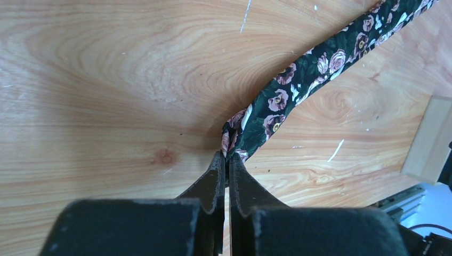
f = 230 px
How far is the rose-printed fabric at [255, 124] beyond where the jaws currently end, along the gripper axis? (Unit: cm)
2.2 centimeters.

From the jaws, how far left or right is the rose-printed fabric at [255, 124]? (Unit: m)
Right: 0.018 meters.

